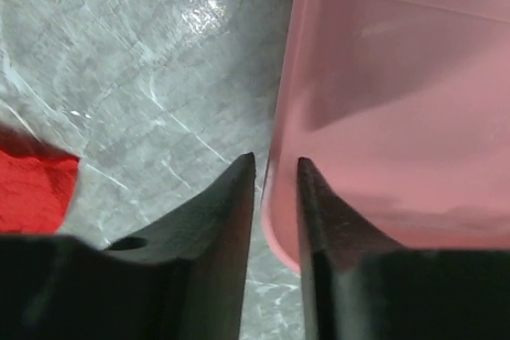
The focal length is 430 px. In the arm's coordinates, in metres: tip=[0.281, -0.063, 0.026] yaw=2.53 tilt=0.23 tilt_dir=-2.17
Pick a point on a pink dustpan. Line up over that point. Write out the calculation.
Pink dustpan: pixel (464, 95)
Spot straight below the gripper: (277, 137)
Offset right in the picture: about 0.066 m
Offset up in the picture: about 0.019 m
Picture right, in the arm's axes = (cos(yaw), sin(yaw)) = (cos(2.53), sin(2.53)) = (-0.819, 0.574)
Picture up, in the arm's axes = (-sin(yaw), cos(yaw)) = (-0.574, -0.819)
Move = offset right * picture right + offset up * picture up = 0.066 * (-0.819, 0.574) + 0.019 * (-0.574, -0.819) = (-0.065, 0.022) m
Goal = tip + move = (0.281, -0.063) + (-0.065, 0.022) = (0.216, -0.041) m
Distance to move = sqrt((-0.065)^2 + 0.022^2) = 0.069 m
Lined up before the move (within 0.02 m)? 0.069 >= 0.02, so no
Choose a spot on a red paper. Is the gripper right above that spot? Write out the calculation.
Red paper: pixel (15, 193)
Spot straight below the gripper: (277, 137)
Offset right in the picture: about -0.109 m
Offset up in the picture: about -0.030 m
Picture right, in the arm's axes = (cos(yaw), sin(yaw)) = (cos(2.53), sin(2.53)) = (-0.819, 0.574)
Picture up, in the arm's axes = (-sin(yaw), cos(yaw)) = (-0.574, -0.819)
Move = offset right * picture right + offset up * picture up = -0.109 * (-0.819, 0.574) + (-0.030) * (-0.574, -0.819) = (0.106, -0.038) m
Goal = tip + move = (0.281, -0.063) + (0.106, -0.038) = (0.387, -0.101) m
Distance to move = sqrt(0.106^2 + (-0.038)^2) = 0.113 m
Lined up (within 0.02 m)? 0.113 >= 0.02, so no
